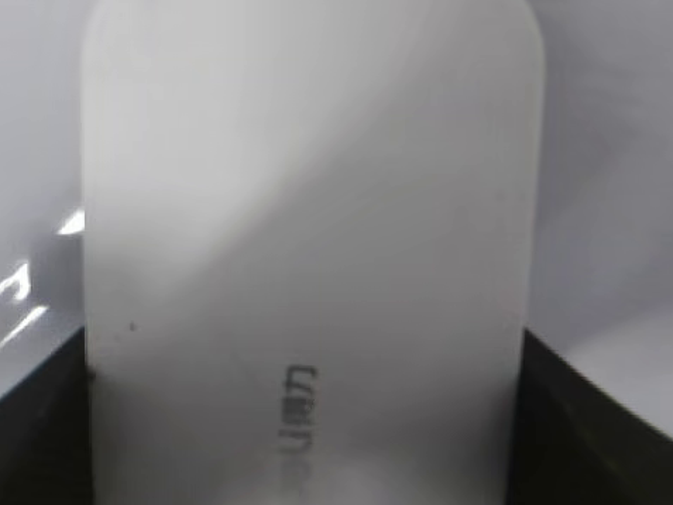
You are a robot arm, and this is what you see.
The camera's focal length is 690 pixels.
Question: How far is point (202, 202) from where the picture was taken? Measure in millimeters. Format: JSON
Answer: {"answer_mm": 89}

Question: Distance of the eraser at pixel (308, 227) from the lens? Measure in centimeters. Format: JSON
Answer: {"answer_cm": 9.1}

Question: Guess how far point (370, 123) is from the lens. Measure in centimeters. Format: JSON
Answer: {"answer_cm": 8.8}

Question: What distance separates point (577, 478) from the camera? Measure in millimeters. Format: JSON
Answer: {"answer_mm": 81}

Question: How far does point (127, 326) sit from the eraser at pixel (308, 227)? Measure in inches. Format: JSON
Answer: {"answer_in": 1.1}

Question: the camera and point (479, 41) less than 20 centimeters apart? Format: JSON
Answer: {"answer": true}

